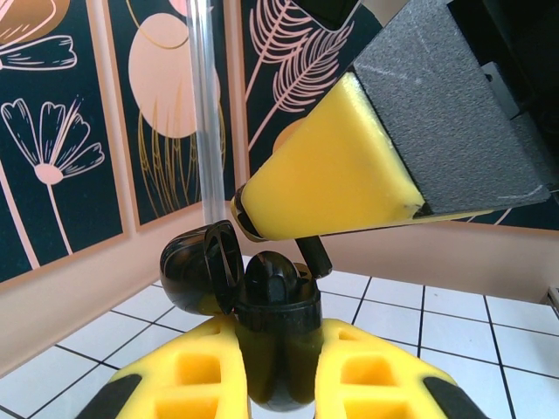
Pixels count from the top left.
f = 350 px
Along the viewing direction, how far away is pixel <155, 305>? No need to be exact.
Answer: 62 centimeters
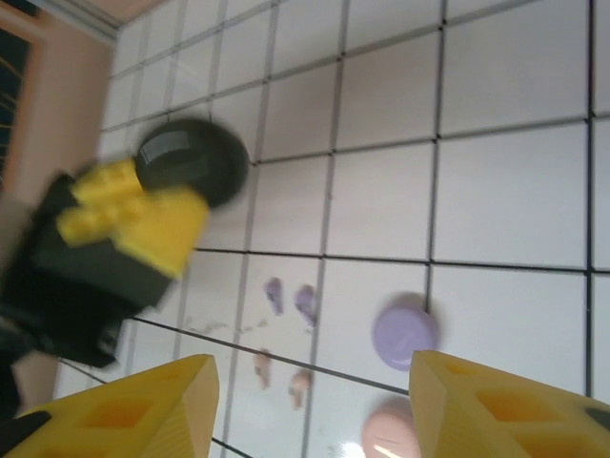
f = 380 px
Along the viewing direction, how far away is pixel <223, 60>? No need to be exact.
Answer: 49 centimeters
